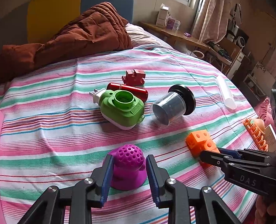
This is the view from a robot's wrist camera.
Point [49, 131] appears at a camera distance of 5.6 inches.
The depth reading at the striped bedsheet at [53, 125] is 5.9 inches.
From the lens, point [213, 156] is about 5.5 inches away.
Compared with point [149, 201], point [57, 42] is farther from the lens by 4.9 inches.
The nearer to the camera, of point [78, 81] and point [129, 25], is point [78, 81].
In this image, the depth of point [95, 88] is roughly 8.7 inches.
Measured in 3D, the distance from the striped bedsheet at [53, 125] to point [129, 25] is 24.5 inches.
